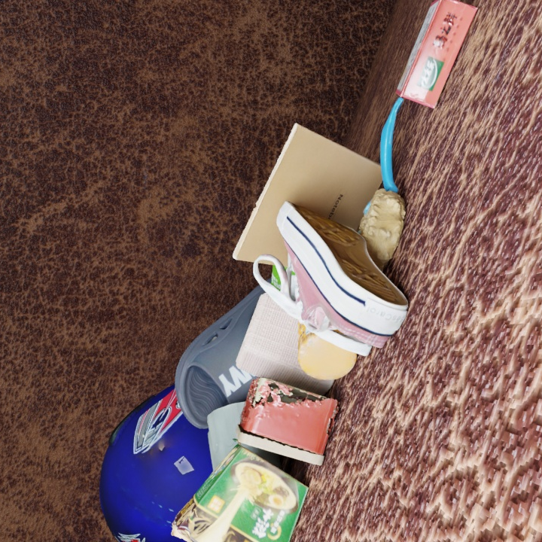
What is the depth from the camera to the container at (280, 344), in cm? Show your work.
Edge pixels: (240, 348), (333, 382)
True size across the line of sight: about 11.8 cm
Size in the image = sqrt((333 - 240)^2 + (382 - 348)^2) = 99 px
Focal length: about 690 px
Distance from the camera = focal length * true size / size in the image = 690 * 11.8 / 99 = 82.2 cm
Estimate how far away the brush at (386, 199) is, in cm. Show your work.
Edge pixels: (404, 99), (369, 252)
True size across the line of sight: about 17.3 cm
Size in the image = sqrt((404 - 369)^2 + (252 - 99)^2) = 157 px
Distance from the camera = focal length * true size / size in the image = 690 * 17.3 / 157 = 76.0 cm
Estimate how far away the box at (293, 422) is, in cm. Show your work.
Edge pixels: (243, 408), (328, 433)
True size across the line of sight: about 9.4 cm
Size in the image = sqrt((328 - 243)^2 + (433 - 408)^2) = 89 px
Distance from the camera = focal length * true size / size in the image = 690 * 9.4 / 89 = 72.9 cm
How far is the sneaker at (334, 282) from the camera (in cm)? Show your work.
Edge pixels: (285, 202), (382, 346)
True size across the line of sight: about 15.7 cm
Size in the image = sqrt((382 - 285)^2 + (346 - 202)^2) = 174 px
Distance from the camera = focal length * true size / size in the image = 690 * 15.7 / 174 = 62.3 cm
